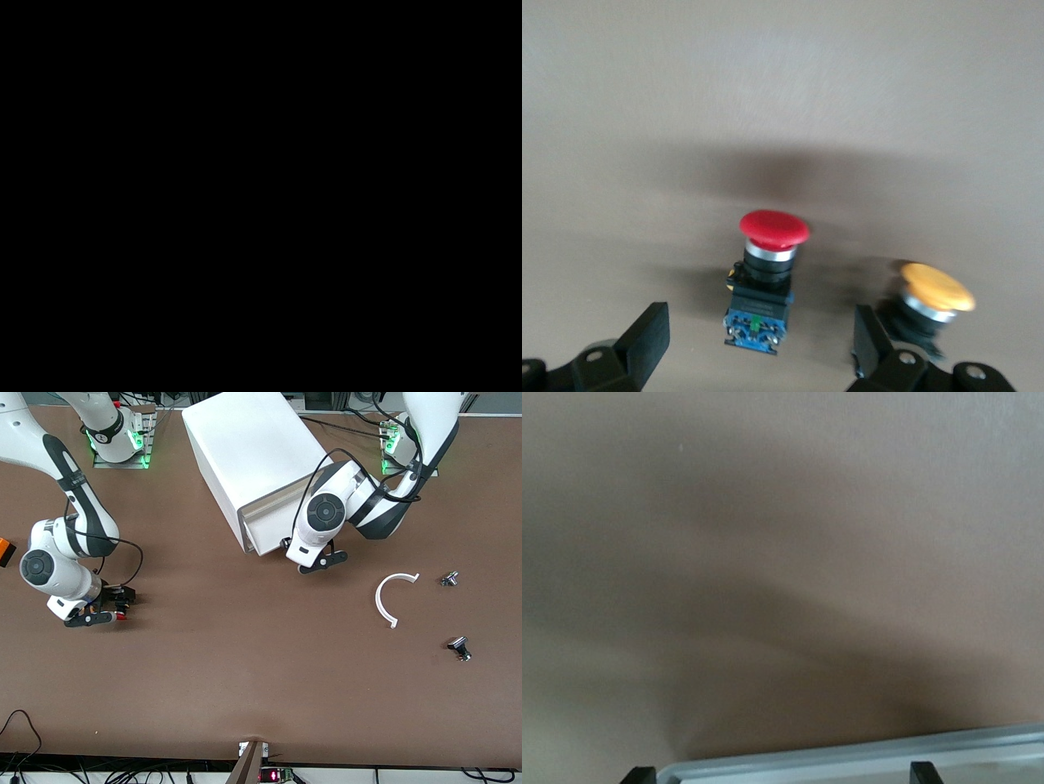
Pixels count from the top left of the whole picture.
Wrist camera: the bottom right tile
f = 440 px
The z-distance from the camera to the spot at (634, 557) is 27.7 centimetres.
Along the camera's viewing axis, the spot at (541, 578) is 29.3 centimetres out.
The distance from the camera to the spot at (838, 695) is 28.9 centimetres.
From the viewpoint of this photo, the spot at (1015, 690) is 26.7 centimetres away.
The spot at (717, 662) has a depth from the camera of 29.5 centimetres.
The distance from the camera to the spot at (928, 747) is 27.7 centimetres.
